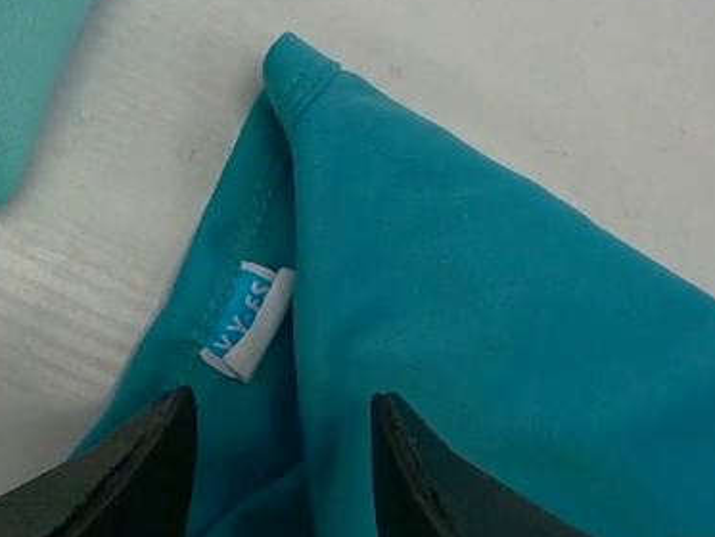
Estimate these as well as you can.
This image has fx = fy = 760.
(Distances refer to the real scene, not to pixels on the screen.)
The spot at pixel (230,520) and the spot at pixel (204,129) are 8.9 centimetres apart.
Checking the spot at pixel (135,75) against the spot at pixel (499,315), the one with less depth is the spot at pixel (135,75).
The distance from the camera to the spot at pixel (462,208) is 19.5 centimetres.
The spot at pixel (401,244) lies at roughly 18.6 centimetres from the camera.
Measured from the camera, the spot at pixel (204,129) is 17.5 centimetres away.
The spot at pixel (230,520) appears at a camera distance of 16.4 centimetres.
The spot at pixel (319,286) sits 17.4 centimetres from the camera.
